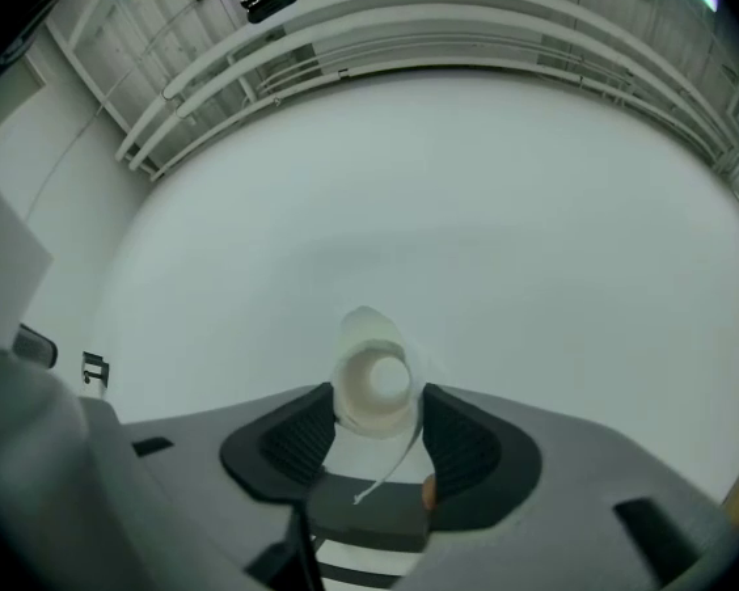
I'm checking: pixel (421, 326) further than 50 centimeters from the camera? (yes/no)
No.

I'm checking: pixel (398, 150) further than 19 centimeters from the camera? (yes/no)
Yes.

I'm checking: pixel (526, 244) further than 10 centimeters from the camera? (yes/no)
Yes.

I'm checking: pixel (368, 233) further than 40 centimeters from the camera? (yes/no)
No.

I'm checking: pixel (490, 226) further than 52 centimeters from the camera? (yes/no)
No.

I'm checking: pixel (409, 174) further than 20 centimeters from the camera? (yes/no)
Yes.

